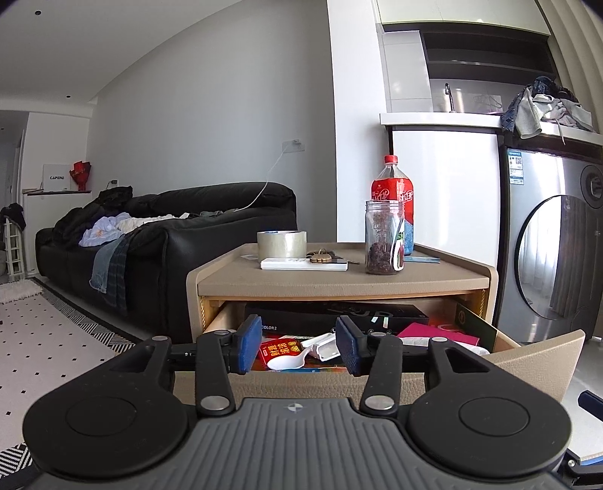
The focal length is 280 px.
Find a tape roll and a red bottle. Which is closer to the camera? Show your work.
Tape roll: pixel (273, 244), depth ≈ 49.0 cm
Red bottle: pixel (392, 186), depth ≈ 54.5 cm
Depths: 49.0 < 54.5
Closer to the camera: tape roll
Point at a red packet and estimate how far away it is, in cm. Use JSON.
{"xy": [271, 349], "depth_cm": 32.8}
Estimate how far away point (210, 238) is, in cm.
104.0
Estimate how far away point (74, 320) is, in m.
1.18
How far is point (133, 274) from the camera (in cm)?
103.6
